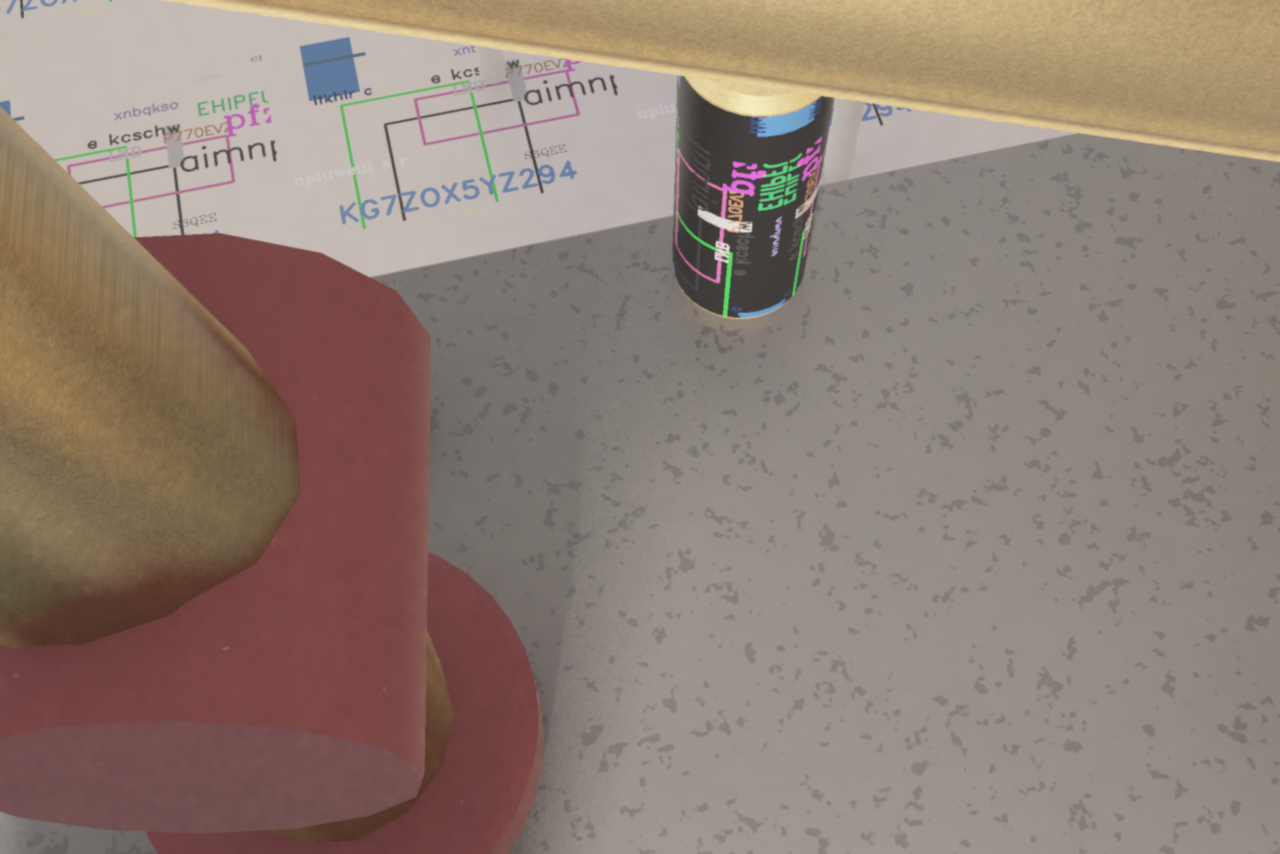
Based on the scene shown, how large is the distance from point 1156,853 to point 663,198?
108.4 cm

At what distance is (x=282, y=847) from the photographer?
0.460m

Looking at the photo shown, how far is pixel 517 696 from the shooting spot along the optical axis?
1.579 feet

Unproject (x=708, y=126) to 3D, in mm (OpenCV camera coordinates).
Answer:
(22, -98, 482)

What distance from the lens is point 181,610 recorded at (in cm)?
28.6

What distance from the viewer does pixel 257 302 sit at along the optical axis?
32.1 centimetres

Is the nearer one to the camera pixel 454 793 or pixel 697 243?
pixel 454 793

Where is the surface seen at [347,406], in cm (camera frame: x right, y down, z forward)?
(-6.4, -0.4, 32.4)

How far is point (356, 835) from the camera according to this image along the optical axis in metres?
0.456

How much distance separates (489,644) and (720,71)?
14.08 inches

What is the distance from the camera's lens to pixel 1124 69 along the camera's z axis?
0.491 ft

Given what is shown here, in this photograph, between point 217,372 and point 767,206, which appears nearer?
point 217,372

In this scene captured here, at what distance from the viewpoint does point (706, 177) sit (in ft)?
1.662

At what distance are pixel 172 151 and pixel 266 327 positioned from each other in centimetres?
130.1

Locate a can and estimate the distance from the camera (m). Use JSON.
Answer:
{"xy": [745, 193], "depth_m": 0.506}

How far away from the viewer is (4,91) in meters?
1.565

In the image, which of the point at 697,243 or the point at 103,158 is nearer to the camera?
the point at 697,243

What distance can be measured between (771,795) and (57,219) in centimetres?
33.8
